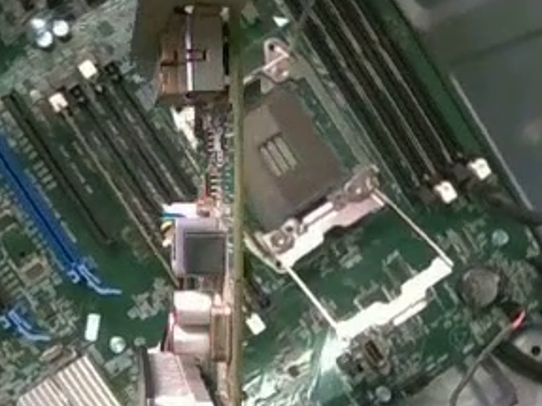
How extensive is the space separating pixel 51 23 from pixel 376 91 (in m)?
0.166

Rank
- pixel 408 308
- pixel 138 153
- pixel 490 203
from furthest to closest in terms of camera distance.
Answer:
pixel 490 203 → pixel 138 153 → pixel 408 308

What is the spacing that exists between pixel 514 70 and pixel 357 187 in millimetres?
90

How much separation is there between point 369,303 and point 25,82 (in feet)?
0.681

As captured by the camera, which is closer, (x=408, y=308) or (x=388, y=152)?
(x=408, y=308)

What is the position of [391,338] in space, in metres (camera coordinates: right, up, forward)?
(0.061, -0.071, 0.398)

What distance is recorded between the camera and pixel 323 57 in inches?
15.19

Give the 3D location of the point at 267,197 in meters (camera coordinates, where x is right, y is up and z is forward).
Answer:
(-0.003, 0.003, 0.382)

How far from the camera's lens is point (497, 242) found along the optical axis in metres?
0.407

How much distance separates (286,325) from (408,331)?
0.064 m

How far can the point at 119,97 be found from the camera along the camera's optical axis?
1.200 ft

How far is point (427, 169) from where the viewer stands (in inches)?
15.56

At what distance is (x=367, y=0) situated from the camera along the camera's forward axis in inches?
15.37

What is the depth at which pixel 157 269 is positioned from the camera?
1.224 ft

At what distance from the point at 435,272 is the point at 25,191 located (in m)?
0.196

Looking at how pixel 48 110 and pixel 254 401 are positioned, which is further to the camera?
pixel 254 401

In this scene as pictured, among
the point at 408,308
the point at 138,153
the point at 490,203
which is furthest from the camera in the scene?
the point at 490,203

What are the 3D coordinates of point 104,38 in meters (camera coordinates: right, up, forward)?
(-0.083, 0.082, 0.365)

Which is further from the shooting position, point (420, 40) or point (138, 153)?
point (420, 40)

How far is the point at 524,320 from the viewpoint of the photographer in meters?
0.412

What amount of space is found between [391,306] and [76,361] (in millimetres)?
153

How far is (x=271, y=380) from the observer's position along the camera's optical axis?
1.266 ft

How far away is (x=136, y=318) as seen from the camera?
1.219 feet
